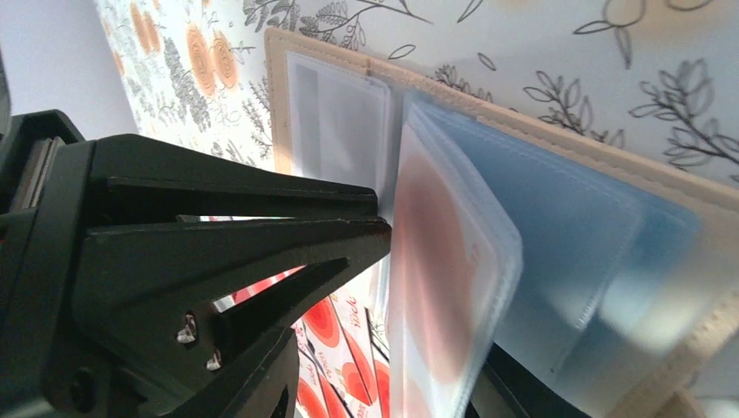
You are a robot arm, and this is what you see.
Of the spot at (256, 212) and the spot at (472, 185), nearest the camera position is the spot at (472, 185).
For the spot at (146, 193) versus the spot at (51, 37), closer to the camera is the spot at (146, 193).
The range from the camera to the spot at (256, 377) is 0.07 m.
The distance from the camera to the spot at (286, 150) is 0.17 m.
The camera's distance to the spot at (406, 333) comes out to 0.11 m.
